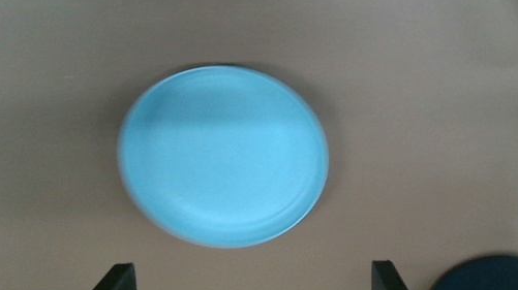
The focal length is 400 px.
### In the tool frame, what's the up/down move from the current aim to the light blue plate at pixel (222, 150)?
up by 0.2 cm

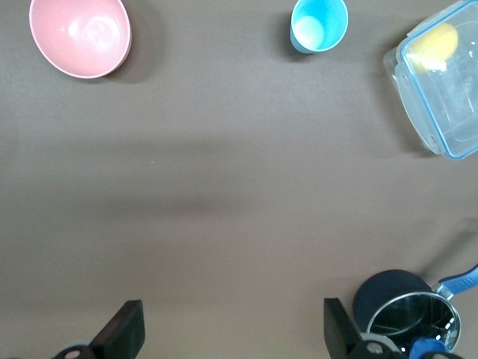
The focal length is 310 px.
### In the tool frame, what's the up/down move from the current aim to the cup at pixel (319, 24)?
up by 27.8 cm

